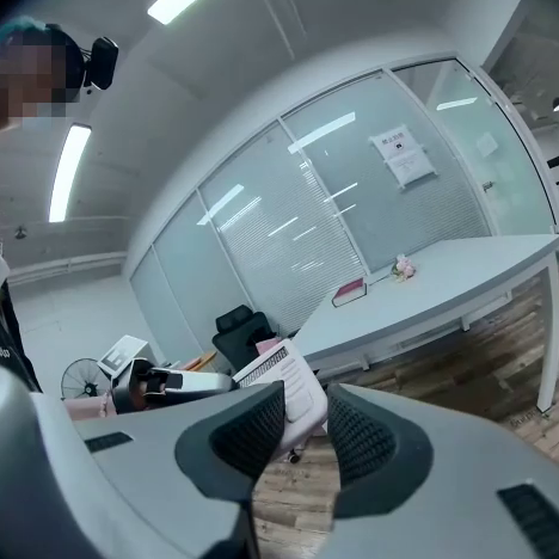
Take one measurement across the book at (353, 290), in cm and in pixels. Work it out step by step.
Actual span ≈ 19.6 cm
Opposite edges: (332, 301), (366, 284)
Span in the image = sqrt((366 - 332)^2 + (301 - 284)^2) = 38 px
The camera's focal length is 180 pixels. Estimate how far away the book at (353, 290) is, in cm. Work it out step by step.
Depth = focal length * actual span / span in the image = 180 * 19.6 / 38 = 92.8 cm
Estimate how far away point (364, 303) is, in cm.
74.8
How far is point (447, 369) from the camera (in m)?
1.004
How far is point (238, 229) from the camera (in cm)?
167.6
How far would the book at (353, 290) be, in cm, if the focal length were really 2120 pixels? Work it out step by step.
Depth = focal length * actual span / span in the image = 2120 * 19.6 / 38 = 1093.5 cm
